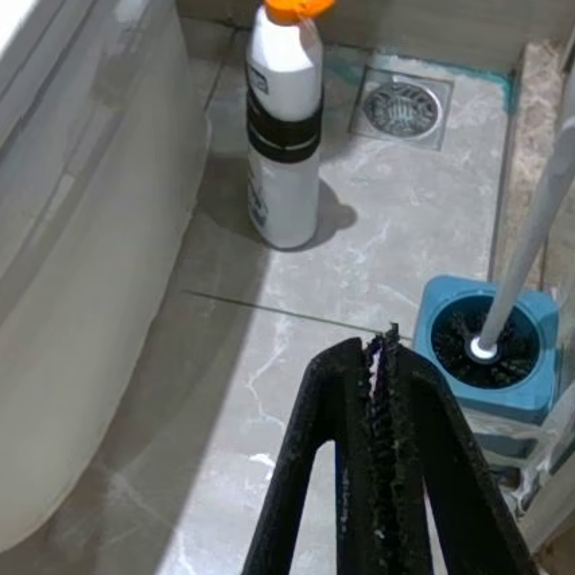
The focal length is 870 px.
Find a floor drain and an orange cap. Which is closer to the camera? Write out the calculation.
Floor drain: at (403, 109), depth ≈ 86.7 cm
Orange cap: at (288, 4), depth ≈ 58.9 cm
Compare the depths: 58.9 < 86.7
Closer to the camera: orange cap
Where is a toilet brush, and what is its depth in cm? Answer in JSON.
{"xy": [486, 325], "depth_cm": 55.5}
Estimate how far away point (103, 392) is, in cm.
71.0
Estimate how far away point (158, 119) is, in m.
0.689
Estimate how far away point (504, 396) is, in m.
0.562
